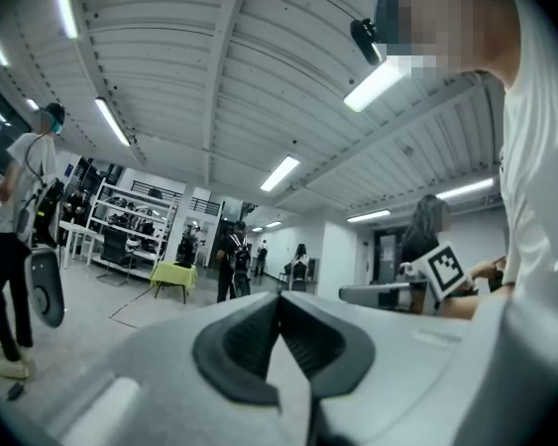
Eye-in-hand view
measured depth of the spot at pixel (302, 89) = 1.50 metres
the spot at pixel (349, 246)/the spot at pixel (266, 149) farther from lens = the spot at pixel (349, 246)
the spot at pixel (381, 271) depth estimate = 5.29 metres
camera-to-spot at pixel (269, 166) distance = 3.28 metres
3D dist the spot at pixel (269, 166) to the spot at pixel (279, 207) = 2.08 metres
straight-line distance the spot at pixel (349, 246) to the spot at pixel (381, 271) = 2.02 metres
